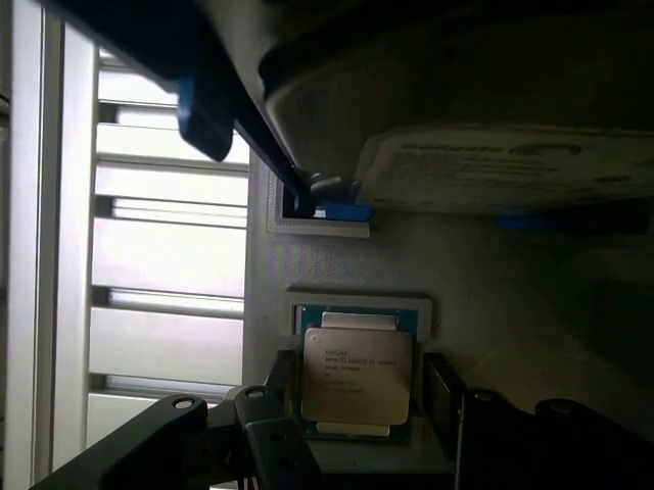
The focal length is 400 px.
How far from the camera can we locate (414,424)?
0.519 ft

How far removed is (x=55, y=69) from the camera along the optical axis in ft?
0.56

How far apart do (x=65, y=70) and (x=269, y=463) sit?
18.1 centimetres

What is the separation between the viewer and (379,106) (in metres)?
0.04

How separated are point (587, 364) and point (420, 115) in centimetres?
16.8

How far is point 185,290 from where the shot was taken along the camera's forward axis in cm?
17.4

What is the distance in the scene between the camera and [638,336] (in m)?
0.14

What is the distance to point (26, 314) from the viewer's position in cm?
17.4

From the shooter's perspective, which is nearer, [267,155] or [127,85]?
[267,155]

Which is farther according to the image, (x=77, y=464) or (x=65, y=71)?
(x=65, y=71)

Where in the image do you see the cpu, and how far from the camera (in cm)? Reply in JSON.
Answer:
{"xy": [358, 377], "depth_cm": 15.4}

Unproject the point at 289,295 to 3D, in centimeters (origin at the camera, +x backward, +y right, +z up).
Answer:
(-15.7, -1.4, -1.8)

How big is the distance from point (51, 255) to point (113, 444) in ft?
0.43

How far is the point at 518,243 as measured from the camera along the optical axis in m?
0.16

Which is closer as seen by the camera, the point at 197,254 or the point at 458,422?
the point at 458,422

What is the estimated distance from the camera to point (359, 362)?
0.505ft

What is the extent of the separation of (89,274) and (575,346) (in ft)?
0.68

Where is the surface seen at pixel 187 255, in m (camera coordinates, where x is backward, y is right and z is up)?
(-0.173, -0.060, -0.003)
